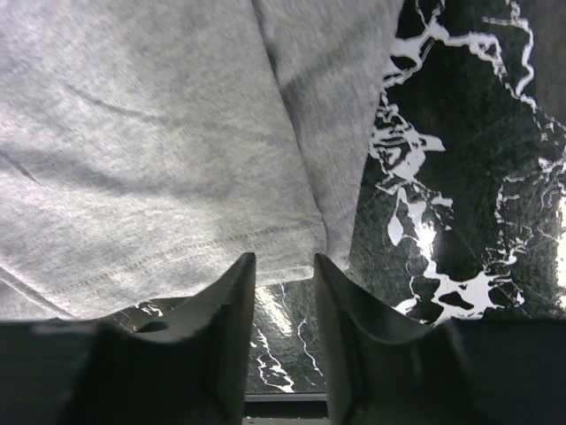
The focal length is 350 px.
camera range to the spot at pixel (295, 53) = 11.0 centimeters
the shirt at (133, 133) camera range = 12.6 centimeters
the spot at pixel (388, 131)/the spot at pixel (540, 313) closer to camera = the spot at pixel (388, 131)
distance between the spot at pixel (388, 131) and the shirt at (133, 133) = 9.2 centimeters
